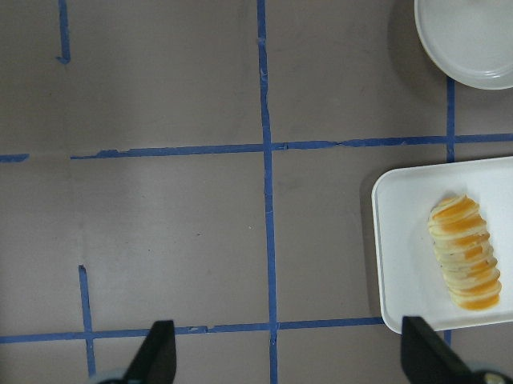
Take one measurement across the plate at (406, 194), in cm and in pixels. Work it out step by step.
Actual span ≈ 22.2 cm
Edge pixels: (441, 165), (454, 328)
Span in the image = √((454 - 441)² + (328 - 165)²) = 164 px
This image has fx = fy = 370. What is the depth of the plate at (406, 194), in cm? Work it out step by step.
Depth = focal length × actual span / span in the image = 370 × 22.2 / 164 = 50.1 cm
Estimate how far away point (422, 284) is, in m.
0.497
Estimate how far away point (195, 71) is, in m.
0.466
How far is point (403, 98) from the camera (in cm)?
47.6
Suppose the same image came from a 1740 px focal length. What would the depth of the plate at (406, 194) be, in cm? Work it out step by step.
Depth = focal length × actual span / span in the image = 1740 × 22.2 / 164 = 235.5 cm
